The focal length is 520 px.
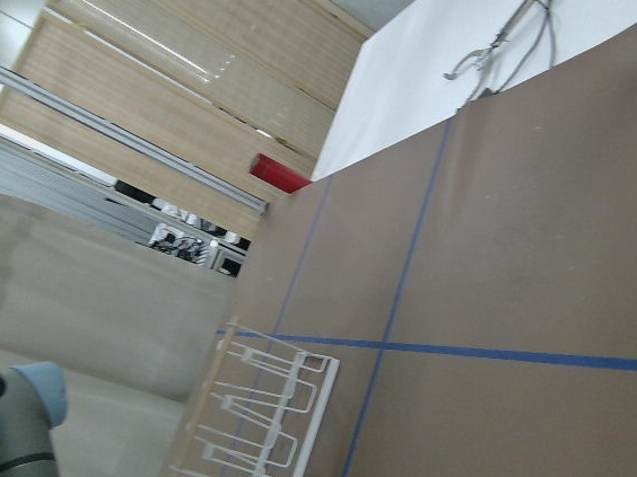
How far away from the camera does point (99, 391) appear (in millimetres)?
1750

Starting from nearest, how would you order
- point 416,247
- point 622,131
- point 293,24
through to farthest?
1. point 622,131
2. point 416,247
3. point 293,24

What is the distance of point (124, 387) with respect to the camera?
1.808 meters

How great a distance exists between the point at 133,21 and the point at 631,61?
69.77 inches

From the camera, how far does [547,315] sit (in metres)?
0.539

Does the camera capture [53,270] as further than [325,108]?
No

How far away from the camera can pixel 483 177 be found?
2.375ft

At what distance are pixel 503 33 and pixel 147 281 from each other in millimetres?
1465

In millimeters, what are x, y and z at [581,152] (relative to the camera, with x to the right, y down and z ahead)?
(299, -98, 591)

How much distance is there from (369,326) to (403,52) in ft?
2.991

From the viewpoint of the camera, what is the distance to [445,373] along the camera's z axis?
62.9 cm

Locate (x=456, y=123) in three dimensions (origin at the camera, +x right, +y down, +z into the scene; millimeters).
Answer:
(224, -187, 844)

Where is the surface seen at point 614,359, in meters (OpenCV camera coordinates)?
(0.262, 0.107, 0.457)

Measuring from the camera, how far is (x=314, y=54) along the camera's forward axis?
2328mm

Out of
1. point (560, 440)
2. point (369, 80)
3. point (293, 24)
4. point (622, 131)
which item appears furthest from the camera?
point (293, 24)

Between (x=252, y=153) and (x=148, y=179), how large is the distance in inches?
15.35

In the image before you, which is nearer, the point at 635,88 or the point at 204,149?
the point at 635,88

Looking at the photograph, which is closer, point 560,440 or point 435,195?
point 560,440

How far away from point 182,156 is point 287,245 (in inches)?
30.75

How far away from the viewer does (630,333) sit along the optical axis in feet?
1.489

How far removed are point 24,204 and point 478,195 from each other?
1.636 m

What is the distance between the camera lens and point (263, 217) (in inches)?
61.08

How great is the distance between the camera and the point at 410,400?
66.2cm
